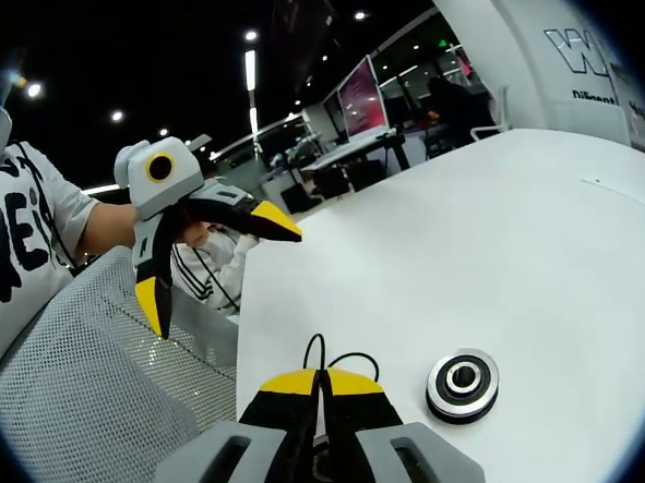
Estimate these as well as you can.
1. Is the spot at (349,403) more than 0.03 metres from where the picture was taken?
Options: No | Yes
Yes
2. How far off is the spot at (404,251) from whoever took this picture?
Options: 0.255 metres | 0.365 metres
0.255 metres
3. Say the depth of the spot at (307,288).
Options: 0.273 metres | 0.491 metres
0.273 metres
4. What's the distance to the spot at (251,385) from the camera position?
Options: 0.397 metres | 0.614 metres | 0.257 metres | 0.167 metres
0.167 metres
5. Figure out whether the spot at (458,421) or the spot at (460,243) is nearer the camera.
Options: the spot at (458,421) | the spot at (460,243)
the spot at (458,421)
6. Give the 3D distance separating the spot at (458,421) and the spot at (404,251).
Options: 0.342 metres | 0.591 metres | 1.019 metres | 0.199 metres
0.199 metres
7. Is the separation between the spot at (188,229) and the camera under 0.3 metres?
Options: Yes | No
Yes
